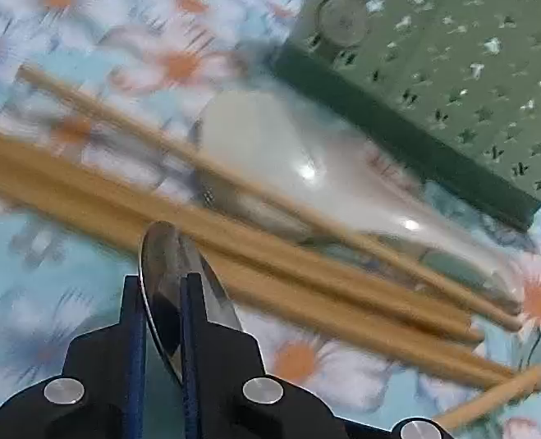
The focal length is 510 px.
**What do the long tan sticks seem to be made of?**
Wood or bamboo

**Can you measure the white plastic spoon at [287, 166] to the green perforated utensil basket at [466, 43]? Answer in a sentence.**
My estimate is 10.3cm.

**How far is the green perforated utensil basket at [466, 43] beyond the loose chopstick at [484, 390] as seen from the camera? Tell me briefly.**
About 3.5cm.

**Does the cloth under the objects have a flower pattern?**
Yes, it does.

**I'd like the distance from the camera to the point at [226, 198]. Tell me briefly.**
18.2cm or so.

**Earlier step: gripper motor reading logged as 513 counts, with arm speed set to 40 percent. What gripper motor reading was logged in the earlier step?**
513 counts

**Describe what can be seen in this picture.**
Several tan sticks that look like chopsticks lie across a blue floral cloth, next to a glossy white spoon. A green container with small holes sits at the upper right. At the bottom, black gripper fingers are around a shiny grey utensil with a rounded end.

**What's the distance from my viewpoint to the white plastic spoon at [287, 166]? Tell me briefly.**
20.7cm from the camera.

